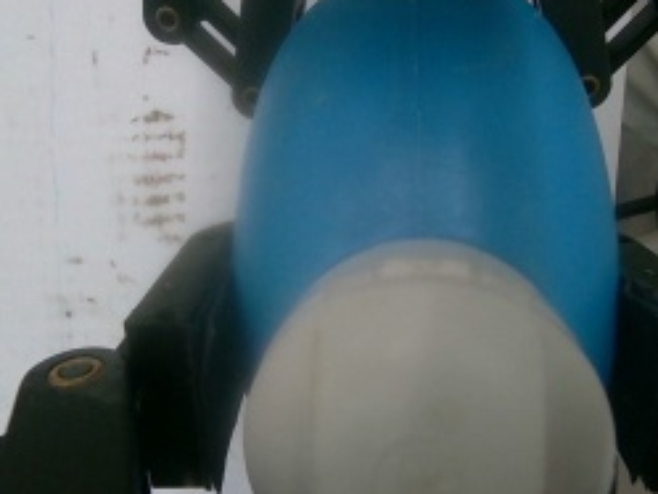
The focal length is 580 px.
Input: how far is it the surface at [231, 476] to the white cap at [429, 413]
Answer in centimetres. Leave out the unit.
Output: 30.3
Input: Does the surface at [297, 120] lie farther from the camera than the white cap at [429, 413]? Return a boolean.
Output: true
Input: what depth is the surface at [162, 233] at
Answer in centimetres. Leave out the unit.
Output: 31.9
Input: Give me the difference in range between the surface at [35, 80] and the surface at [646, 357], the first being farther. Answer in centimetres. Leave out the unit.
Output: 24.7
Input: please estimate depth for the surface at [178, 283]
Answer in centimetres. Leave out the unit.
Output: 8.1
